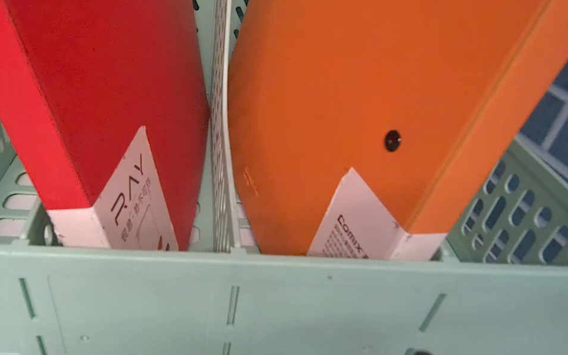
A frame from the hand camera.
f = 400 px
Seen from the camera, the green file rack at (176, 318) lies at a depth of 0.163m.
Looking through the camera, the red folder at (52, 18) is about 0.117m away.
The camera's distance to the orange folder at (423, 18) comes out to 0.161m.
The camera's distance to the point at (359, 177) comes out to 0.188m.
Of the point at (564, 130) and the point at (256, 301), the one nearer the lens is the point at (256, 301).
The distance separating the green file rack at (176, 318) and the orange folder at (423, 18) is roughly 0.144m.
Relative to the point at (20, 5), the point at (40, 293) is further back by 0.045m.
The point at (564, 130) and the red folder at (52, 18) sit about 0.341m from each other.
